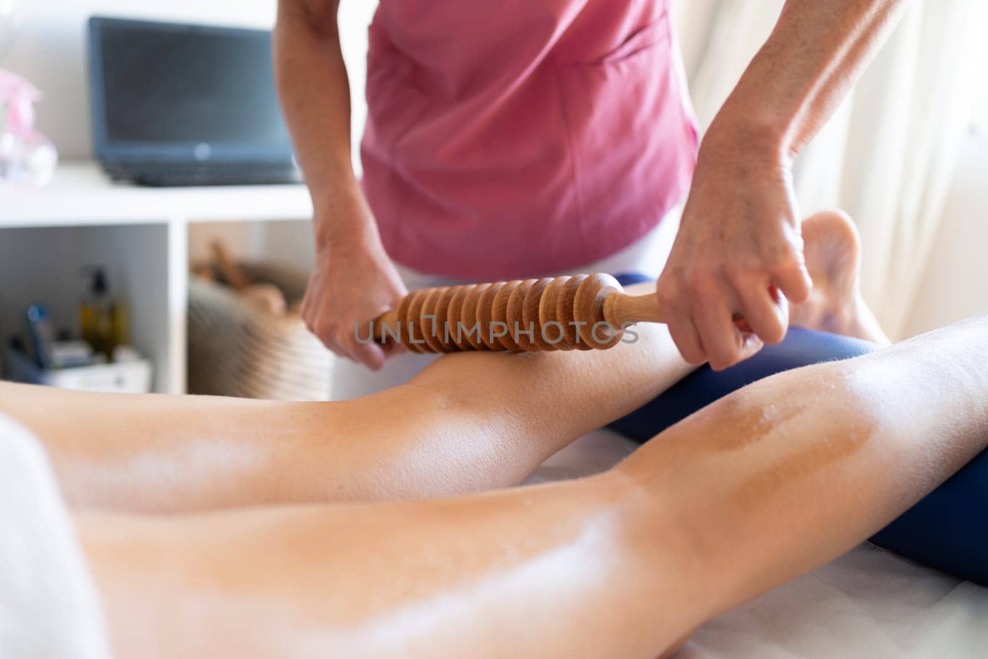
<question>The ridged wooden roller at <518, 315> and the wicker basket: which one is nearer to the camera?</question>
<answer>ridged wooden roller</answer>
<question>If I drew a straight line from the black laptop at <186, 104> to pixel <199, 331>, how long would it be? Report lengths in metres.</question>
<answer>0.37</answer>
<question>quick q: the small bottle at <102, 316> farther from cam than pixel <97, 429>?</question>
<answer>yes</answer>
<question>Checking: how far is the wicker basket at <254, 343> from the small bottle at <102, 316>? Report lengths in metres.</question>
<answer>0.27</answer>
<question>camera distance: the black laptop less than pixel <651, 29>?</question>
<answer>no</answer>
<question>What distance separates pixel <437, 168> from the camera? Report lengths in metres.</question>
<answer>1.47</answer>
